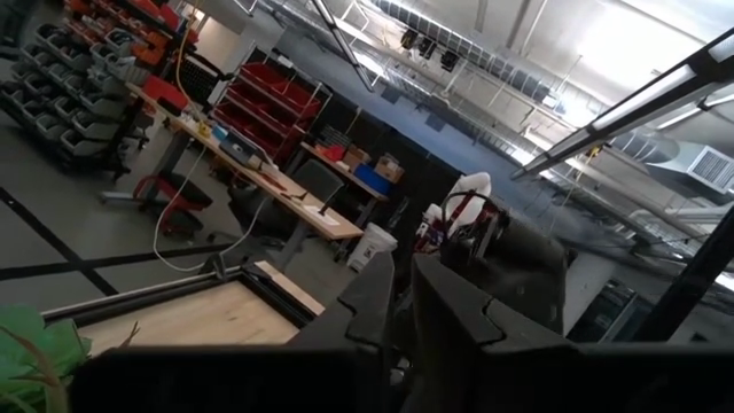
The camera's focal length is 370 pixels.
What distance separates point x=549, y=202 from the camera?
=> 197.6 in.
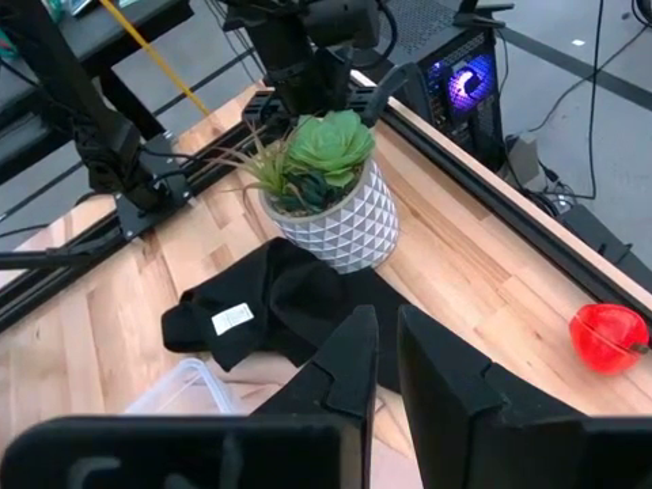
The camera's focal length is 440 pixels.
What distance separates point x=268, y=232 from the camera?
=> 24.7 in.
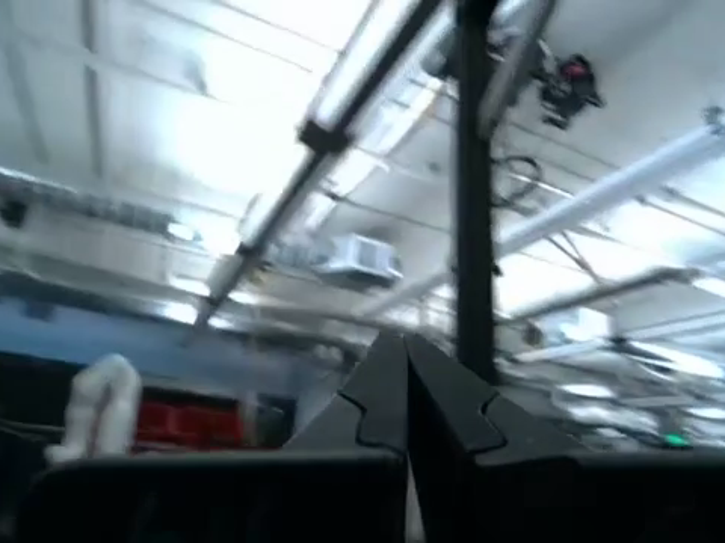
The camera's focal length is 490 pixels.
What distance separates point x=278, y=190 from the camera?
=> 83.0 in.
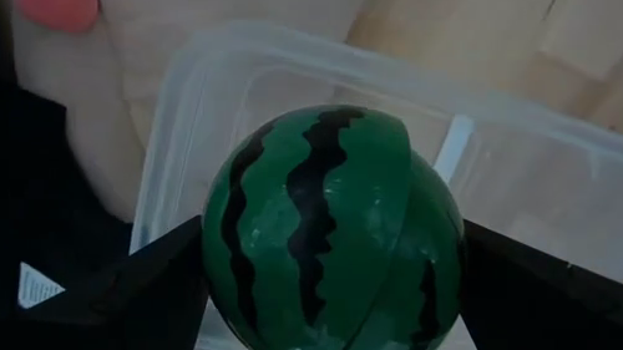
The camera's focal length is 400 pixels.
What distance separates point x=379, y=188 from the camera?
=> 3.1 in.
